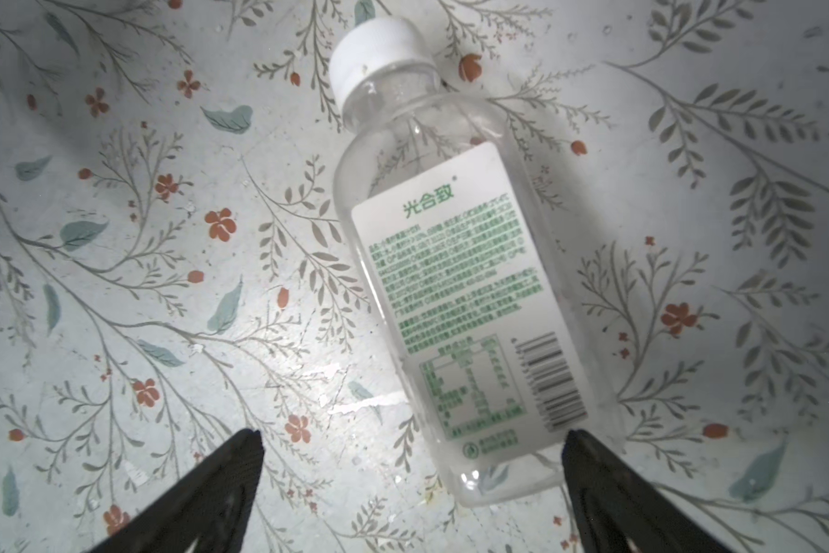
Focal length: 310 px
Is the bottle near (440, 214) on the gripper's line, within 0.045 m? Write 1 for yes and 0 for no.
0
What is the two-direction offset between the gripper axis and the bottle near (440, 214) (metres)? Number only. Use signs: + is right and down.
[0.007, -0.058]
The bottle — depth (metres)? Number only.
0.102
